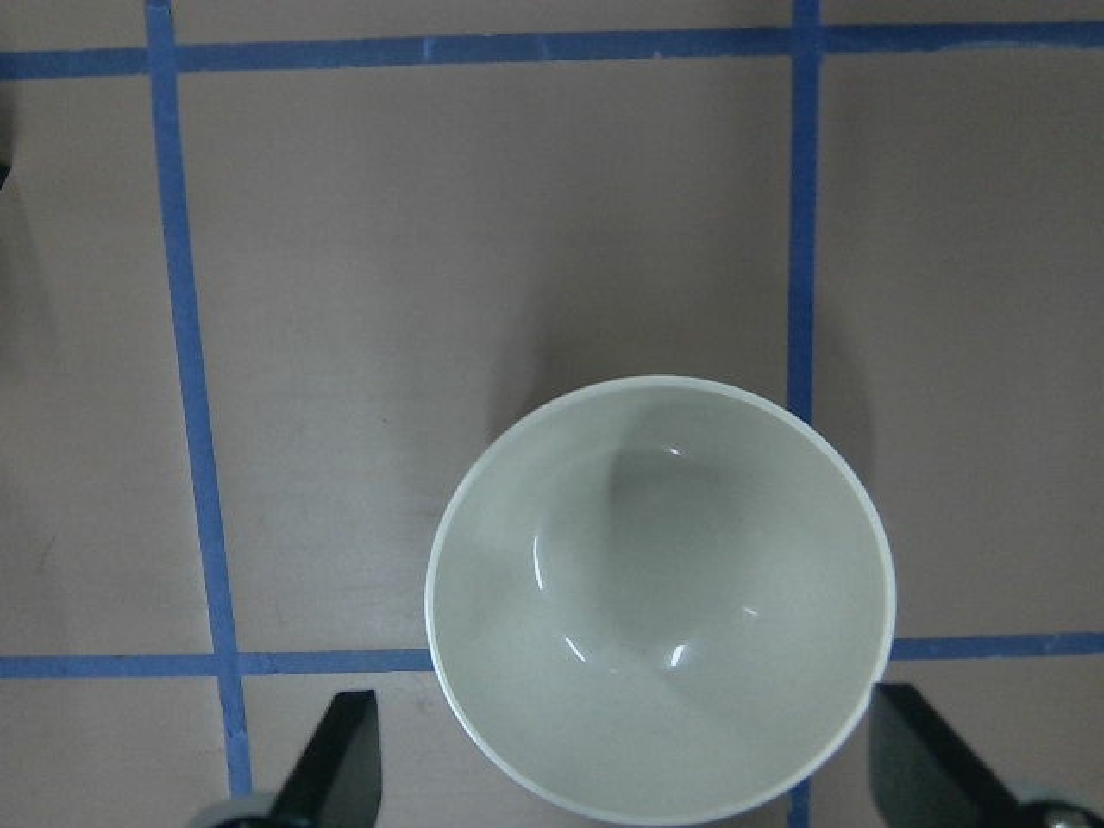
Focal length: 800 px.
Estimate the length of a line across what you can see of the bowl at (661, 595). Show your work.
Physical size ~ 15.0 cm
Edge pixels: (426, 600), (894, 600)
Size in pixels = 894 - 426 = 468 px
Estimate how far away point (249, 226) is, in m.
0.304
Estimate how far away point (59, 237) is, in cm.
30.5
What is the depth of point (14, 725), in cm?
34.1
